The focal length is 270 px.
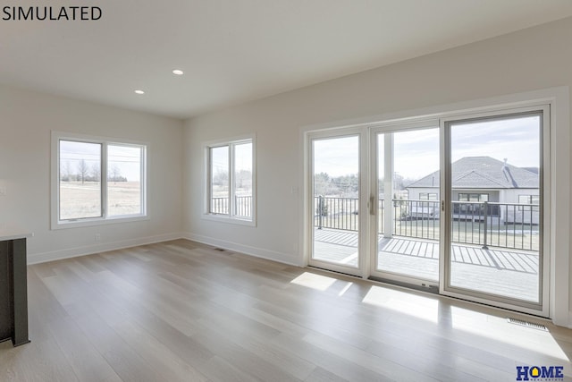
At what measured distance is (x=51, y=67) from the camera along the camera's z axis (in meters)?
3.37

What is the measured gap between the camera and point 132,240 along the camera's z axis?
216 inches

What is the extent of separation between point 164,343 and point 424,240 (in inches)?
119

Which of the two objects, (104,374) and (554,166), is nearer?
(104,374)

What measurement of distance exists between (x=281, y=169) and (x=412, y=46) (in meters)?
2.43

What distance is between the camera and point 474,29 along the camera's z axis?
8.48 feet

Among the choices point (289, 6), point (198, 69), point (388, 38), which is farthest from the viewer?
point (198, 69)

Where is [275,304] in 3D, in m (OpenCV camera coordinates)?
(-0.11, 1.21, 2.90)

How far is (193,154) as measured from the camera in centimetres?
607

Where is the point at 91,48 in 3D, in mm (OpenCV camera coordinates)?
(-2095, -1532, 2926)

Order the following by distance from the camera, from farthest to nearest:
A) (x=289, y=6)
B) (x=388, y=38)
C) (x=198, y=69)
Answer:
(x=198, y=69), (x=388, y=38), (x=289, y=6)

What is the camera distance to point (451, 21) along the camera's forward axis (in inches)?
97.6

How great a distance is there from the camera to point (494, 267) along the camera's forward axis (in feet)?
9.80

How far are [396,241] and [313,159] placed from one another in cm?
170

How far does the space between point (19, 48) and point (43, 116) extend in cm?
185

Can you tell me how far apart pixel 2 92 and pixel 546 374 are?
6.91 m

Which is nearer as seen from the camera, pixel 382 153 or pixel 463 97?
pixel 463 97

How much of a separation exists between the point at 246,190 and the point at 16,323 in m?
3.50

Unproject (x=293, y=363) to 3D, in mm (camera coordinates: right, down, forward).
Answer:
(55, 1238, 1947)

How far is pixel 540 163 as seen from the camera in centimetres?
265

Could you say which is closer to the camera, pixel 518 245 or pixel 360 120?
pixel 518 245

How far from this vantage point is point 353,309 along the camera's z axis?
2.79 m

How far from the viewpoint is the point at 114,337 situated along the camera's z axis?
7.39 ft
